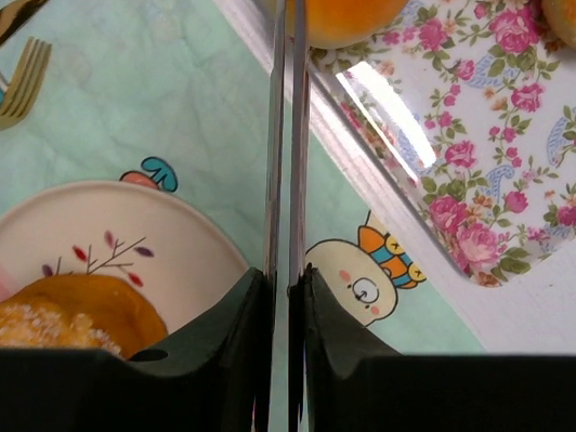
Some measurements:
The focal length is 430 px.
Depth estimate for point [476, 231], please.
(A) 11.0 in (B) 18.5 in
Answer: A
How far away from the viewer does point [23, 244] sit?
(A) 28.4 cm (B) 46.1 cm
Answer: A
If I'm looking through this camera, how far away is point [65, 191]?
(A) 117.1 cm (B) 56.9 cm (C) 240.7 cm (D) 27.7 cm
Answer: D
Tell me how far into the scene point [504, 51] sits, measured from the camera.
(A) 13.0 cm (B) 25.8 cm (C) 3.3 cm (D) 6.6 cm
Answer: B
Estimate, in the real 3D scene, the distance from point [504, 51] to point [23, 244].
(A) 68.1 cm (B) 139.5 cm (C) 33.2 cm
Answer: C
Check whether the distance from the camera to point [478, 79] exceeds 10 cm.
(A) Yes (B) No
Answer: A
